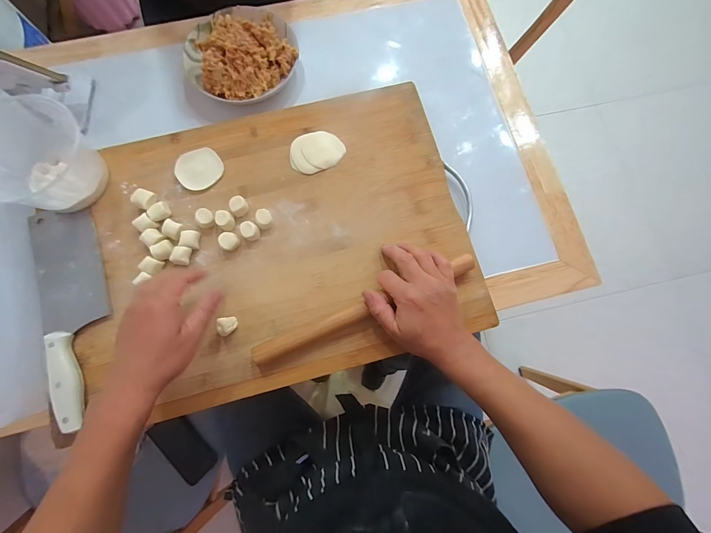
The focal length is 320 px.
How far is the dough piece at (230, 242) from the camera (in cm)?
43.2
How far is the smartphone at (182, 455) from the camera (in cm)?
66.5
